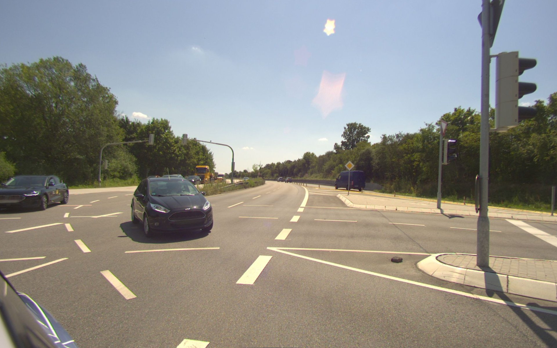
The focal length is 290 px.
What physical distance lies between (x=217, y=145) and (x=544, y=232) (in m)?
31.8

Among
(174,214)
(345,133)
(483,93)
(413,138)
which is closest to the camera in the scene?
(483,93)

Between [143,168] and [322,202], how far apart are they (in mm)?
46939

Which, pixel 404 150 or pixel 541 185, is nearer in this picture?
pixel 541 185

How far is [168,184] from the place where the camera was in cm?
963

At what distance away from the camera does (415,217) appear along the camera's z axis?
470 inches

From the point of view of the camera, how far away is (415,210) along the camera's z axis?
45.4ft

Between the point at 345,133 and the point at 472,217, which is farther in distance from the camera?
the point at 345,133

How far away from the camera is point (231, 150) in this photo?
36.0 metres

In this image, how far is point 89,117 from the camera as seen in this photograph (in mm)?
34791

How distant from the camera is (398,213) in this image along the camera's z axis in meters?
13.2

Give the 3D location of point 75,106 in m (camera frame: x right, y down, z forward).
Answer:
(-24.44, -7.87, 34.55)

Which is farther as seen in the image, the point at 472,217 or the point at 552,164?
the point at 552,164

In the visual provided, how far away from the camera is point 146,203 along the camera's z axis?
7723mm

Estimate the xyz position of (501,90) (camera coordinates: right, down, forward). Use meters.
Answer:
(3.44, -1.25, 4.51)

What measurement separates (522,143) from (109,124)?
47450 millimetres

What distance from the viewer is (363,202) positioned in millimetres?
16713

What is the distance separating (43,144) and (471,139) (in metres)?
44.9

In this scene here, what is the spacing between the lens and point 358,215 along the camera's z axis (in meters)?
12.4

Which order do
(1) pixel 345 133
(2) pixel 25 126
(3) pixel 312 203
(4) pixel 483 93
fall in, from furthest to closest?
(1) pixel 345 133 → (2) pixel 25 126 → (3) pixel 312 203 → (4) pixel 483 93

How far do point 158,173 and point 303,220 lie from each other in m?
54.8

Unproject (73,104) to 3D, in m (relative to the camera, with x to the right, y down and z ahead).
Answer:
(-26.83, -8.86, 37.51)

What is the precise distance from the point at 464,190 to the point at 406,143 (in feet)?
38.9
